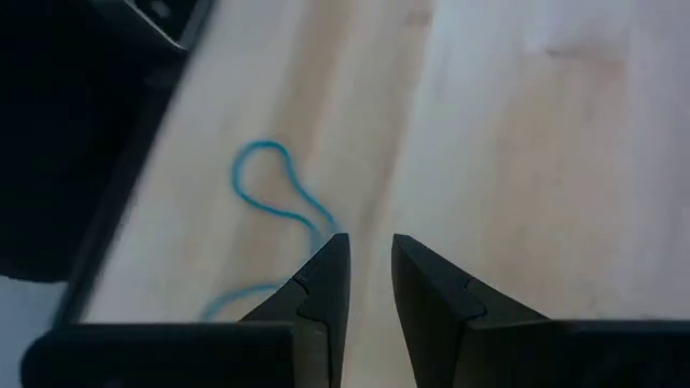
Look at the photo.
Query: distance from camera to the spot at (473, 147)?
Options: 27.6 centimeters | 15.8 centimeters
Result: 15.8 centimeters
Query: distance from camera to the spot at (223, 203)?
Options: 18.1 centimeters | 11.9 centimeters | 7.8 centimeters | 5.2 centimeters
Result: 18.1 centimeters
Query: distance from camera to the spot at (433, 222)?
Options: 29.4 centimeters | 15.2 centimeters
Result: 15.2 centimeters
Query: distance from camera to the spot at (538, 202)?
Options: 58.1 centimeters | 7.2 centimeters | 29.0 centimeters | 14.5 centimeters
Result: 14.5 centimeters
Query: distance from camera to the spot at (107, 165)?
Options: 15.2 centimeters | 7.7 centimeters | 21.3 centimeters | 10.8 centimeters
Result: 21.3 centimeters
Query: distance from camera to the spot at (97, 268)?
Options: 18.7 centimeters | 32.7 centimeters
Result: 18.7 centimeters
